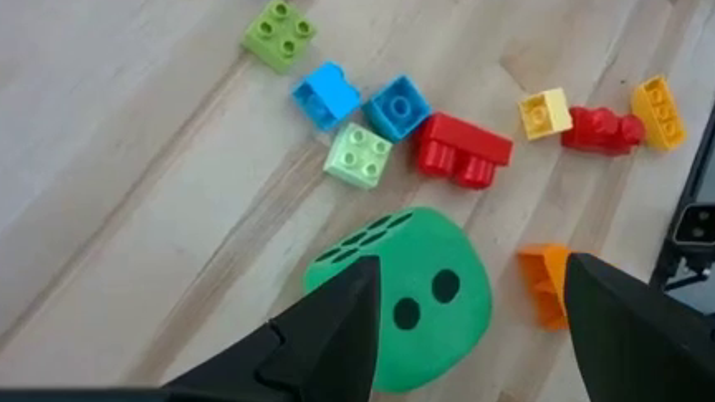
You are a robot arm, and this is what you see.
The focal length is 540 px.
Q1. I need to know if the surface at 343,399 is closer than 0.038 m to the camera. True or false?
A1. false

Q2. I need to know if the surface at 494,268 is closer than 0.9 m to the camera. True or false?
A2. true

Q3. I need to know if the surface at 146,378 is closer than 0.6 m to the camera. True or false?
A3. true

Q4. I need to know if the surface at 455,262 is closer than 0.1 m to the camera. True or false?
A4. false

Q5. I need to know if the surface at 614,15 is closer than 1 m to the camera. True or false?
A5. true

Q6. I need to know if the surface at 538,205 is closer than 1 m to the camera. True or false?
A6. true

